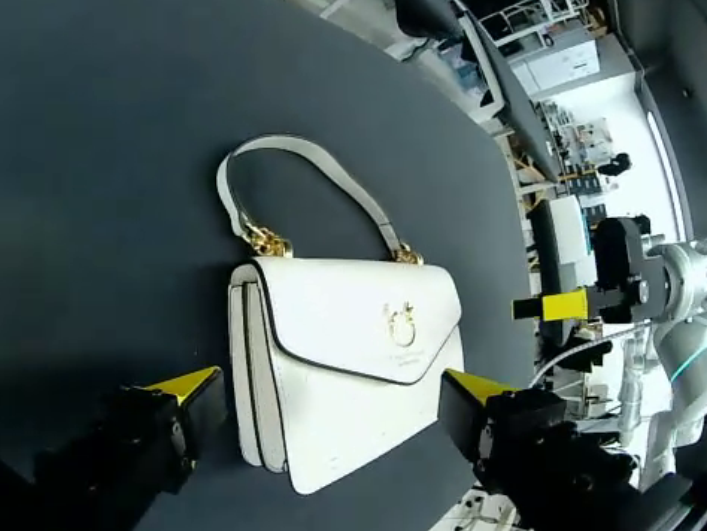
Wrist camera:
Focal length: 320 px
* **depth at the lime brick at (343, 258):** no lime brick visible
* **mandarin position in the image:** not in the image
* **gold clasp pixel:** (401, 325)
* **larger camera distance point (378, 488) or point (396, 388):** point (378, 488)
